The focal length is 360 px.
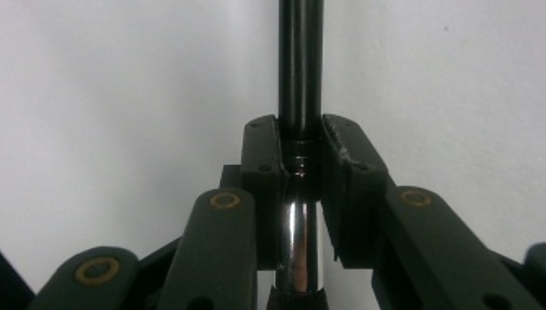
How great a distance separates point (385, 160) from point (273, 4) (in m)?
0.066

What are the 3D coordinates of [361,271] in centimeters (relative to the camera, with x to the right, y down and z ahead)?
(3.2, 4.3, 12.9)

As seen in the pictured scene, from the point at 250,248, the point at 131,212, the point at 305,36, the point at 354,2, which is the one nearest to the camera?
the point at 250,248

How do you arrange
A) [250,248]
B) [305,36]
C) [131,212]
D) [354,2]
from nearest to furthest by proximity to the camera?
[250,248] < [305,36] < [354,2] < [131,212]

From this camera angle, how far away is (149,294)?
0.065 metres

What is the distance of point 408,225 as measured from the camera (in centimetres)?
6.5

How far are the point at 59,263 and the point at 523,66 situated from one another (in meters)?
0.186

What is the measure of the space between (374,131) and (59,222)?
5.01 inches

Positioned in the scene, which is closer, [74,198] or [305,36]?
[305,36]

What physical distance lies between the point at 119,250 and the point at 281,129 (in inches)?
2.03

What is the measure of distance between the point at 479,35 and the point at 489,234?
6.7 cm

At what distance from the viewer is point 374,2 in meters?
0.116

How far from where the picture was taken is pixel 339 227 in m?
0.079

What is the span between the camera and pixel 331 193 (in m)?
0.086

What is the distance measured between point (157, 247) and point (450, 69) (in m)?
0.124

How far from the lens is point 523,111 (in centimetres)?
11.5

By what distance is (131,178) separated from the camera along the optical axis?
0.135 m

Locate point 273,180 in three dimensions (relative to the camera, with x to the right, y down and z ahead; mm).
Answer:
(0, 5, 75)

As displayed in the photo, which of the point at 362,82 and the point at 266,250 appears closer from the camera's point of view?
the point at 266,250

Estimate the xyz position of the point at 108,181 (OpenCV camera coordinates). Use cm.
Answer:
(-6.4, 1.0, 13.6)

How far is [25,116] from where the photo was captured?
0.449 feet

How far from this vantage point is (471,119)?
0.117 metres

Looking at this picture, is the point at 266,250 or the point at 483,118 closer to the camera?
the point at 266,250
